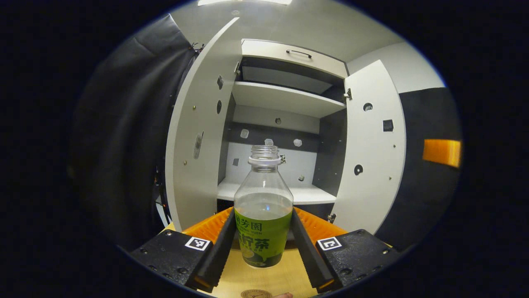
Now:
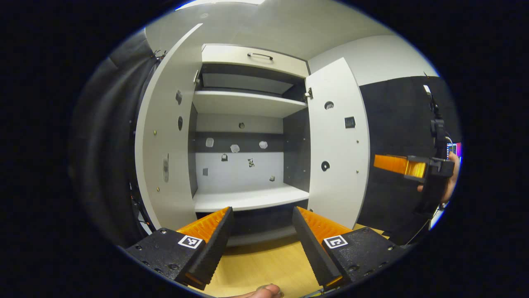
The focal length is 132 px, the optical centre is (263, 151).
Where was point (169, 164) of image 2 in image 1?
[202, 141]
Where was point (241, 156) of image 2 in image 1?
[273, 151]
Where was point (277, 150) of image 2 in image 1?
[311, 150]
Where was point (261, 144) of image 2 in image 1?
[295, 141]
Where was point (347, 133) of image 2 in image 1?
[384, 136]
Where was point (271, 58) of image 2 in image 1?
[310, 56]
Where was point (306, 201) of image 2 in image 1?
[331, 205]
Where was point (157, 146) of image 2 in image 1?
[192, 121]
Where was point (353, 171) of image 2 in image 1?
[385, 177]
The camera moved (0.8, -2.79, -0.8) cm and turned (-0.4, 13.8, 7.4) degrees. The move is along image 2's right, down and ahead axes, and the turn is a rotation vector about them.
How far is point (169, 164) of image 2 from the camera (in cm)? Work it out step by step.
In image 1: (202, 141)
Lens distortion: too large to triangulate
Estimated depth ≈ 20.4 cm
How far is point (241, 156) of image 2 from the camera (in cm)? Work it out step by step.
In image 1: (273, 151)
Lens distortion: small
With the camera's turn undone = (273, 151) rotated by (0.4, -13.8, -7.4) degrees = (241, 151)
Disparity in y = 151 - 156 = -5 px, too small to triangulate
Estimated depth ≈ 67.5 cm
